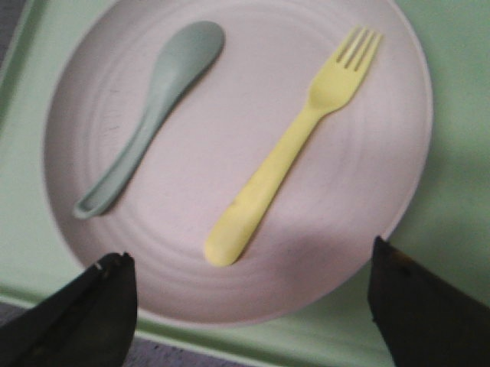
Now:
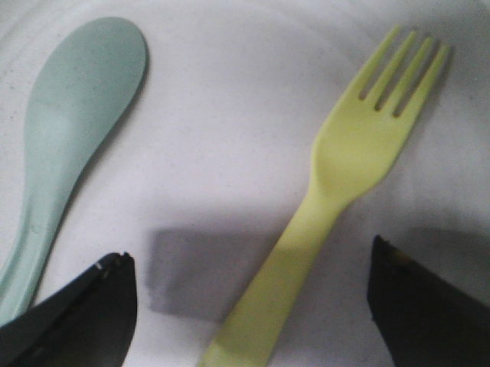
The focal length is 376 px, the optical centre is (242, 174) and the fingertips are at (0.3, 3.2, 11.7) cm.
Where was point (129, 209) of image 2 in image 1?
[201, 120]
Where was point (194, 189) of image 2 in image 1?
[240, 109]
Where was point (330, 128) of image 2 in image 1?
[318, 74]
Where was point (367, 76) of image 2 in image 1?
[341, 50]
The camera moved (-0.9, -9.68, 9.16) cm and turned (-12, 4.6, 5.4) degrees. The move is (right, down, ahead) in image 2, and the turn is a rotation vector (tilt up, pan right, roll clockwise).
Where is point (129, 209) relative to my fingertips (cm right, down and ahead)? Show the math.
Same point in image 1: (201, 120)
Lens distortion: small
Without the rotation = (201, 120) rotated by (12, -4.6, -5.4) degrees = (158, 41)
Shift in y = 41 − 209 = -168 px
Pixels from centre = 41 − 174 = -133 px
Depth = (focal length × move down − pixels from centre × move ahead) ÷ shift = (376 × (-9.68) − (-133) × 9.16) ÷ (-168) = (-3639.68 − (-1218.28)) ÷ (-168) = -2421.4 ÷ (-168) = 14.4 cm
Right of the camera = (x − centre x) × depth ÷ focal length = (129 − 242) × 14.4 ÷ 376 = -4.3 cm
Down from the camera = (y − centre y) × depth ÷ focal length = (209 − 174) × 14.4 ÷ 376 = 1.3 cm
From the fingertips = (right, down, depth) − fingertips = (-4.3, 1.3, 14.4) − (0.3, 3.2, 11.7) = (-4.6, -1.9, 2.7) cm
Between the fingers? no
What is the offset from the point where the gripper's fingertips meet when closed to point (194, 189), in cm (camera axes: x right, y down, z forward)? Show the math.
Same point in image 1: (240, 109)
Lens distortion: small
Without the rotation = (240, 109) rotated by (12, -4.6, -5.4) degrees = (198, 25)
Shift in y = 25 − 189 = -164 px
Pixels from centre = 25 − 174 = -149 px
Depth = (focal length × move down − pixels from centre × move ahead) ÷ shift = (376 × (-9.68) − (-149) × 9.16) ÷ (-164) = (-3639.68 − (-1364.84)) ÷ (-164) = -2274.84 ÷ (-164) = 13.9 cm
Right of the camera = (x − centre x) × depth ÷ focal length = (194 − 242) × 13.9 ÷ 376 = -1.8 cm
Down from the camera = (y − centre y) × depth ÷ focal length = (189 − 174) × 13.9 ÷ 376 = 0.6 cm
From the fingertips = (right, down, depth) − fingertips = (-1.8, 0.6, 13.9) − (0.3, 3.2, 11.7) = (-2.1, -2.6, 2.2) cm
Between the fingers? no
